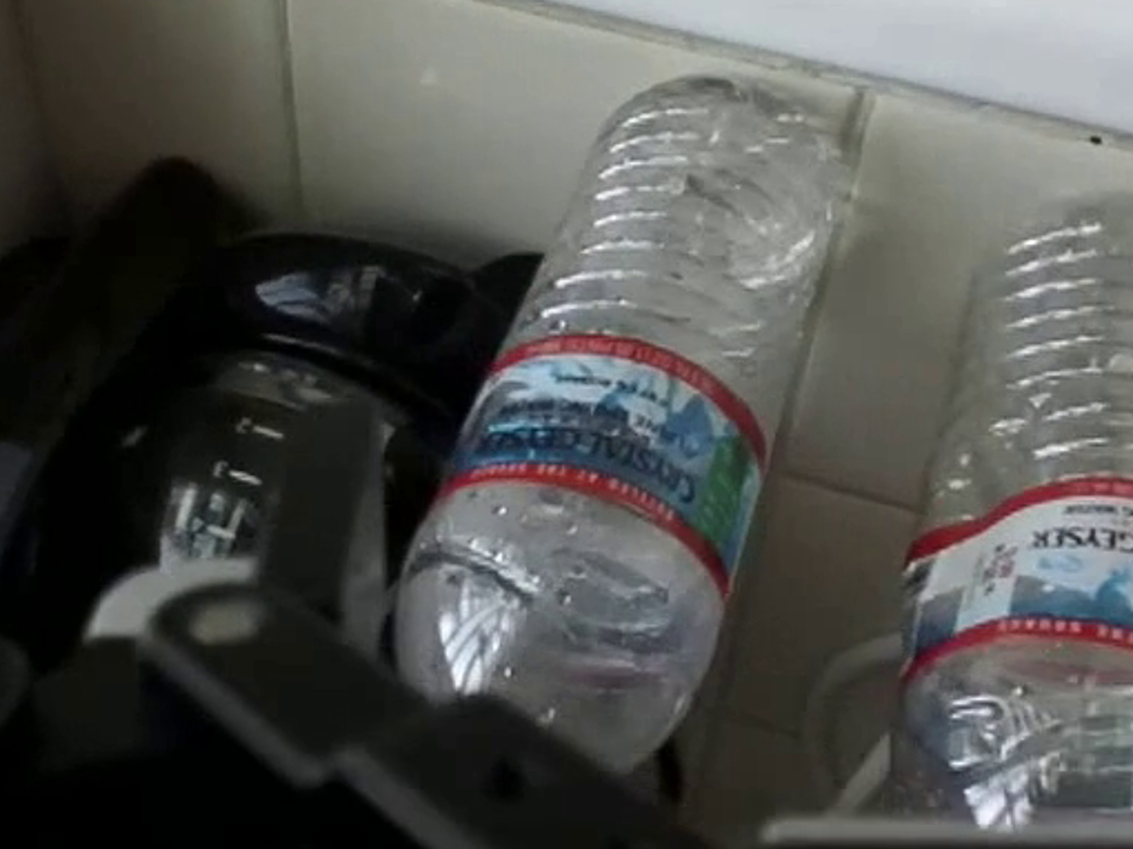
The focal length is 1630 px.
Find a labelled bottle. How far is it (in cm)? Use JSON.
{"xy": [603, 430], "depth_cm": 32.1}
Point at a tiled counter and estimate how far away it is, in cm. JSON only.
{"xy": [449, 50], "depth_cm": 42.3}
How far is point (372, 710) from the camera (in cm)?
10.1
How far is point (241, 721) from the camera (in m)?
0.104
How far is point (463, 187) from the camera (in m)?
0.456
